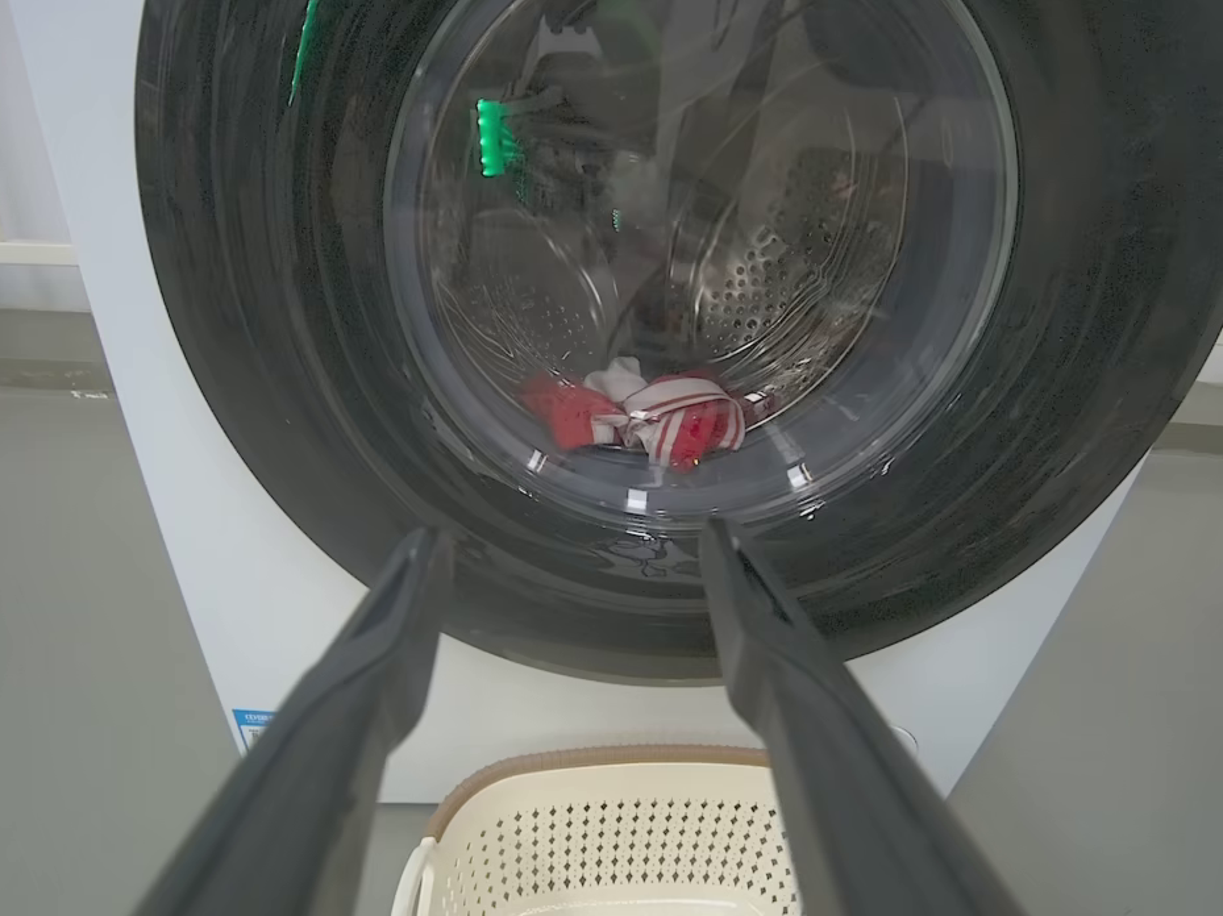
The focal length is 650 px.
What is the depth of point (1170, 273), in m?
0.26
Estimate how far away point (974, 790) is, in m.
0.54
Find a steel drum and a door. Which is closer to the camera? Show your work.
Steel drum: pixel (758, 292), depth ≈ 37.2 cm
Door: pixel (1124, 299), depth ≈ 26.9 cm
Depths: 26.9 < 37.2
Closer: door
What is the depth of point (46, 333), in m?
1.01
